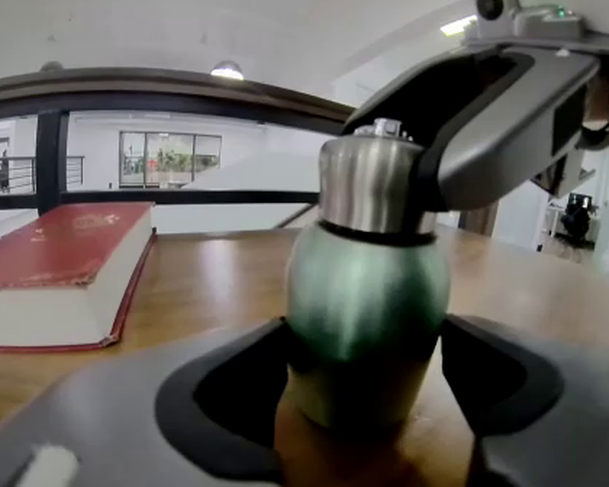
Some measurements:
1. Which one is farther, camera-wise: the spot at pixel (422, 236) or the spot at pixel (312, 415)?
It's the spot at pixel (312, 415).
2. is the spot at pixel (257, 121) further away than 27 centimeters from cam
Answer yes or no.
Yes.
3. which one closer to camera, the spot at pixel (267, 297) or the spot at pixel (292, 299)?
Going with the spot at pixel (292, 299).
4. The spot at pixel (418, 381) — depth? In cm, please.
9.4 centimeters or so.
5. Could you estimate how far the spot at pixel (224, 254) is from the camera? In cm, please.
That's 29.6 centimeters.
